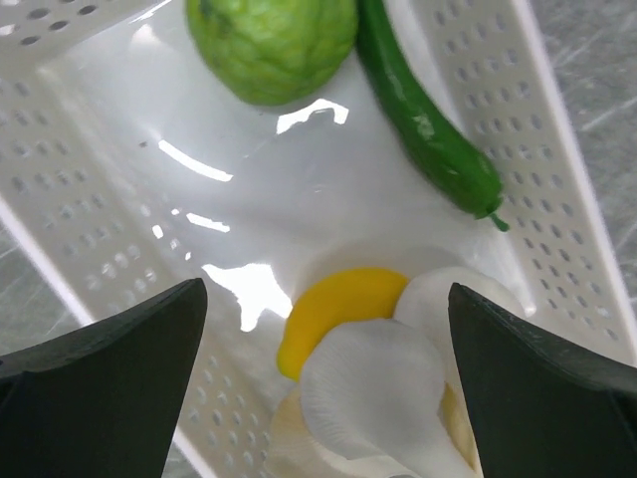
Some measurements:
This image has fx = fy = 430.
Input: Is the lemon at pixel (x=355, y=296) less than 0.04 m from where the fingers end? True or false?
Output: false
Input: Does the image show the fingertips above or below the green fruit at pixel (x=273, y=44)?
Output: below
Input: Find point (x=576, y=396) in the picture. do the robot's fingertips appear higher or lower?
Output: higher
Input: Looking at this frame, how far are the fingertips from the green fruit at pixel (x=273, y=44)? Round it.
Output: 0.10 m
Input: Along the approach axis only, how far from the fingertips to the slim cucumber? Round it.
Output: 0.09 m
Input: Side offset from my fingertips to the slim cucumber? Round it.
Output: 0.06 m right
